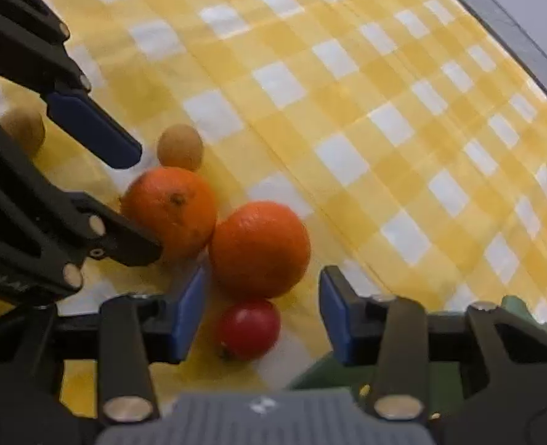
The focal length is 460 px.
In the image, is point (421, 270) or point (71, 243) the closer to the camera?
point (71, 243)

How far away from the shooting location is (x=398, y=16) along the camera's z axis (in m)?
0.372

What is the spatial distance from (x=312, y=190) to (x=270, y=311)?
0.088 m

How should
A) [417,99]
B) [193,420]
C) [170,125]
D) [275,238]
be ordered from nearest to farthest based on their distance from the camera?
[193,420] → [275,238] → [170,125] → [417,99]

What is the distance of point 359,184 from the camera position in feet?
0.922

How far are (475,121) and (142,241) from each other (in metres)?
0.294

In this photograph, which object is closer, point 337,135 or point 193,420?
point 193,420

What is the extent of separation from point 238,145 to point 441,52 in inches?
9.13

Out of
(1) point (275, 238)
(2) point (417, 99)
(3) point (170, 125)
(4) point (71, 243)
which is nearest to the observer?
(4) point (71, 243)

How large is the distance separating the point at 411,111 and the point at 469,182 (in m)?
0.068

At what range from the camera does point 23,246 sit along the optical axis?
0.110 m

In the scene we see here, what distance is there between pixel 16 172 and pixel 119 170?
116 millimetres

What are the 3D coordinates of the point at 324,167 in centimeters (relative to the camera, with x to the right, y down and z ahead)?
(3.1, -3.3, 27.7)

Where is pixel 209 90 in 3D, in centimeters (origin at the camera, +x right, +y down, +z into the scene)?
(-3.9, -7.9, 26.9)

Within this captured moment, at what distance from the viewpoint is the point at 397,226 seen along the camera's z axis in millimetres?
279

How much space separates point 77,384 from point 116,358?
0.133 m

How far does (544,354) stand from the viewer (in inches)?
2.87

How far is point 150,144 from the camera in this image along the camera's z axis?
241 mm

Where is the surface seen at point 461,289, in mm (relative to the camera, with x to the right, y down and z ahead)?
(119, 45, 277)

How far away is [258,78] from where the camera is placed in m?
0.286

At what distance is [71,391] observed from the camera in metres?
0.181

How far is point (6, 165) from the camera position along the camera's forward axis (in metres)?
0.113

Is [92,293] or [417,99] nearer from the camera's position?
[92,293]
